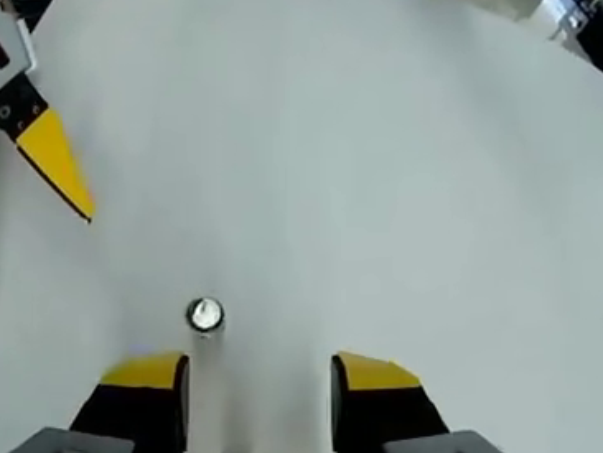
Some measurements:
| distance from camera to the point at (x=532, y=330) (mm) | 225 |
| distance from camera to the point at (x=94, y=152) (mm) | 196 |
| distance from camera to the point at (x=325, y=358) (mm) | 184 |
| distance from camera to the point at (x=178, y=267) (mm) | 184 |
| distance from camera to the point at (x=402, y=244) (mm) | 222 |
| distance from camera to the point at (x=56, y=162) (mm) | 112 |
